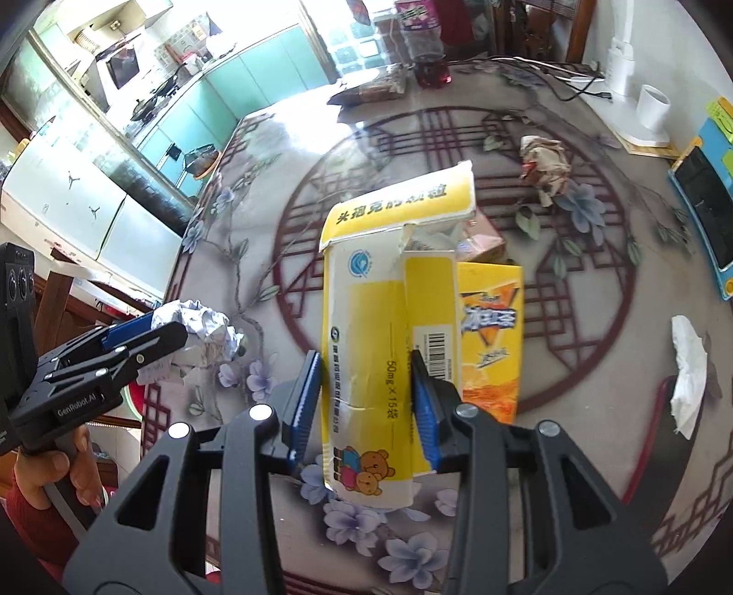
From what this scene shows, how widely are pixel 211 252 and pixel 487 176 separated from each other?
0.398 m

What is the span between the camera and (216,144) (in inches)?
82.97

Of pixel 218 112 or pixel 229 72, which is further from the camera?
pixel 218 112

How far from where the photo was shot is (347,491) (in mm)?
100

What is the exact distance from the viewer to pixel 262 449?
0.215 feet

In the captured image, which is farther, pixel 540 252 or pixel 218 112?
pixel 218 112

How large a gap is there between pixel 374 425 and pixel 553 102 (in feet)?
1.720

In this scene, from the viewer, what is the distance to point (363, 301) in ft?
0.353

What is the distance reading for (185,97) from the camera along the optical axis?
64.00 inches

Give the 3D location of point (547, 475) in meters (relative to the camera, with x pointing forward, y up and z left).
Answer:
(0.047, -0.047, -0.046)

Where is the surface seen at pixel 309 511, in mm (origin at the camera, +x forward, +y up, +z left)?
(199, -211, 52)

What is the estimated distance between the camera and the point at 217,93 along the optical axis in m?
2.002

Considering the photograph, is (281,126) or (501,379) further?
(281,126)

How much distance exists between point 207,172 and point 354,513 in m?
2.033

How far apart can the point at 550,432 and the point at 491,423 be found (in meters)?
0.020

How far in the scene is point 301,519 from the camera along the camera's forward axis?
0.197m

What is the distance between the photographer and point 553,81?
337mm

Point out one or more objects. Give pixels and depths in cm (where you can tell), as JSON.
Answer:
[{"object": "yellow juice carton", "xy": [490, 330], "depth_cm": 18.9}, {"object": "white tissue", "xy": [687, 375]}, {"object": "torn yellow-and-white medicine box", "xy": [371, 343], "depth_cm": 10.4}, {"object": "crumpled brownish paper ball", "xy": [548, 167], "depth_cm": 20.7}, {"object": "white cup", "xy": [653, 108]}]
